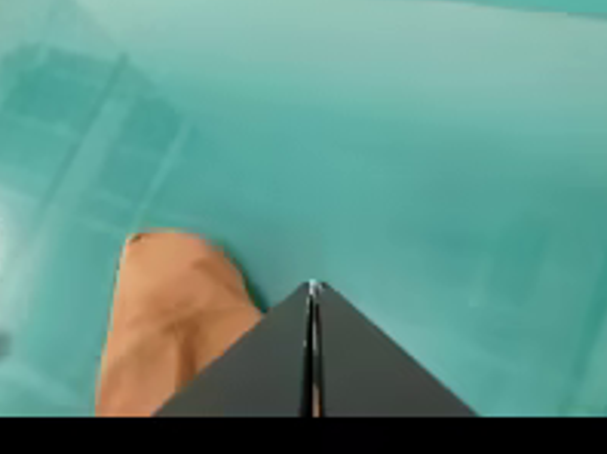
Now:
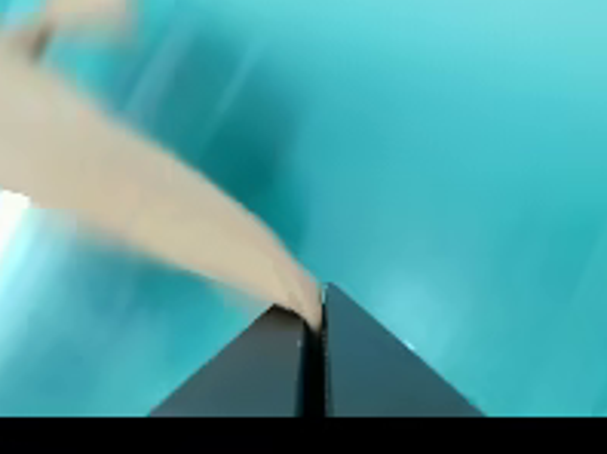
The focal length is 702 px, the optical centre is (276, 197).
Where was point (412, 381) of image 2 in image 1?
on the gripper
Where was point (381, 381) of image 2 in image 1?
on the gripper
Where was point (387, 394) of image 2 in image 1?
on the gripper
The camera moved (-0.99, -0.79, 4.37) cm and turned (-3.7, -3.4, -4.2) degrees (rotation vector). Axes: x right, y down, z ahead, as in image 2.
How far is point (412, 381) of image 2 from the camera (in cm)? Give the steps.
In image 1: it moves with the camera, so can't triangulate
Depth ≈ 11.6 cm
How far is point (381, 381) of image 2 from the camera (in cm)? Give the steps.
In image 1: it moves with the camera, so can't triangulate
Depth ≈ 11.7 cm
